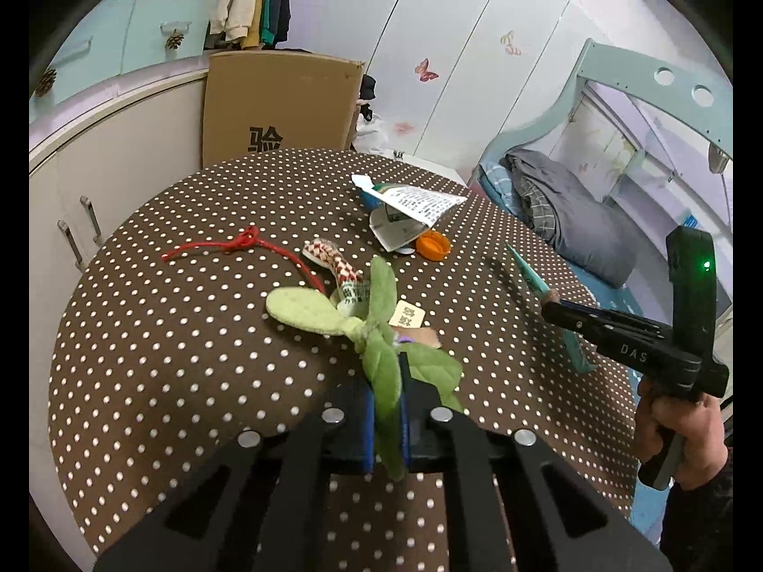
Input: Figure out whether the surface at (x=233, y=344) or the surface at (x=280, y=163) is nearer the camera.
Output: surface at (x=233, y=344)
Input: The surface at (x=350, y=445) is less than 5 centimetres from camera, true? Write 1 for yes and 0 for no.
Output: 0
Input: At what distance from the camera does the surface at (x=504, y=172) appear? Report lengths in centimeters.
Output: 128.9
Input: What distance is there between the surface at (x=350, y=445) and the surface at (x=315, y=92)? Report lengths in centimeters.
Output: 76.0
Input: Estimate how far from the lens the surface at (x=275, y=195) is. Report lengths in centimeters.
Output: 22.9
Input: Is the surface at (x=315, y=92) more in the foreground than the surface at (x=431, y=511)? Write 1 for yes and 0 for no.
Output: 0
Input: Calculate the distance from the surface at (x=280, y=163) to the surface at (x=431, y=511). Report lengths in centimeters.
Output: 34.4
